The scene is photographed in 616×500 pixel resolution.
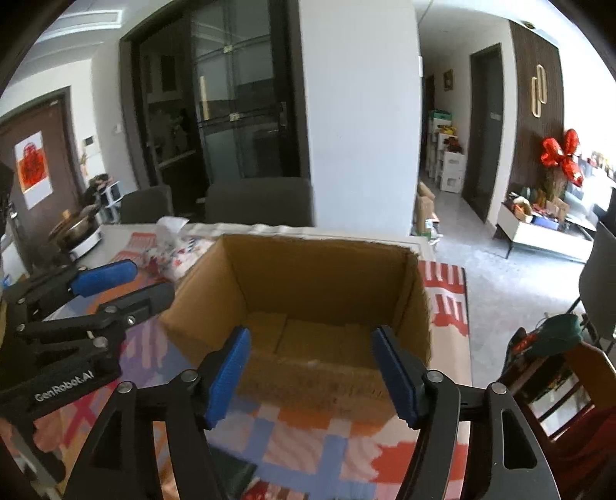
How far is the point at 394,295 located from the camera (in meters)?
0.273

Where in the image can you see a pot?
(78, 232)

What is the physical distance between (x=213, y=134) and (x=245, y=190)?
102.8 cm

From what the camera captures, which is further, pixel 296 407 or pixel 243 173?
pixel 243 173

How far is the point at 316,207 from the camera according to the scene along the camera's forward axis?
1382 millimetres

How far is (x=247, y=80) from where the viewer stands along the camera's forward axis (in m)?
1.065

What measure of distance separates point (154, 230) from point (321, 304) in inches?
27.11

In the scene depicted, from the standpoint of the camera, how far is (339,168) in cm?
121.3

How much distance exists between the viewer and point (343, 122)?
105.1cm

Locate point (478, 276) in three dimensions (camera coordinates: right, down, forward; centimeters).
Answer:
(123.5, 8.4, 144.6)

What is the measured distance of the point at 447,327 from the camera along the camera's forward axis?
318mm

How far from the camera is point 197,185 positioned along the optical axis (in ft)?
7.711

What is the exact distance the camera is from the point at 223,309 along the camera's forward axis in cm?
29.3

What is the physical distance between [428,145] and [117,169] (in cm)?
432.0

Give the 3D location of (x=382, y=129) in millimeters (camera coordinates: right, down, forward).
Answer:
(363, -691, 1030)

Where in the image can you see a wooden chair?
(591, 373)

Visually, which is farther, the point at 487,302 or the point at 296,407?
the point at 487,302

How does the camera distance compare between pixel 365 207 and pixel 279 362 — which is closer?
pixel 279 362

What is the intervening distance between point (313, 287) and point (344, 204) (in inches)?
44.07
